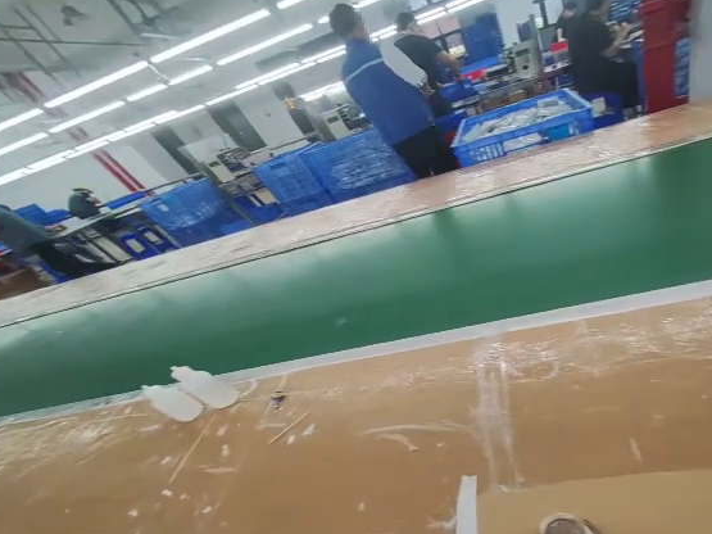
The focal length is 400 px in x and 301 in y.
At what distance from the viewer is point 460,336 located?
484mm

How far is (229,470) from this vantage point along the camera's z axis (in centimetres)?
42.8

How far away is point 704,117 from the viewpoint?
0.923 metres

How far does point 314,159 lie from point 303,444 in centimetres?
351.0

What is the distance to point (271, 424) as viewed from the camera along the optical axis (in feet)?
1.539

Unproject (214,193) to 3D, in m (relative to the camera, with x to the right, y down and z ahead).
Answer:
(-1.447, -1.007, 5.112)

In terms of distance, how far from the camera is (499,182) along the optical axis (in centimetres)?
101.9

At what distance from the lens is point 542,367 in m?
0.359

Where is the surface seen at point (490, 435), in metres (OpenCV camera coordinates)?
(0.116, 0.195, 0.313)

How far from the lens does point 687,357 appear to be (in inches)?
11.55

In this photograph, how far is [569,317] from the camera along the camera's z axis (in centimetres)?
42.1

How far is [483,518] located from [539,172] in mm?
1005

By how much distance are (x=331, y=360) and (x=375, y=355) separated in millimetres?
66

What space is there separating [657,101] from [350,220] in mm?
1919

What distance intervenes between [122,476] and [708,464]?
616 millimetres

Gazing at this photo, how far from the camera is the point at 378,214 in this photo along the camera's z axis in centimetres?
123.4

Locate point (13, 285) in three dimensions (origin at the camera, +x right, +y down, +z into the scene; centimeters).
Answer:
(-460.5, 45.1, 687.5)

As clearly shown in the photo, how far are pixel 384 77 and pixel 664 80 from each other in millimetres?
1497
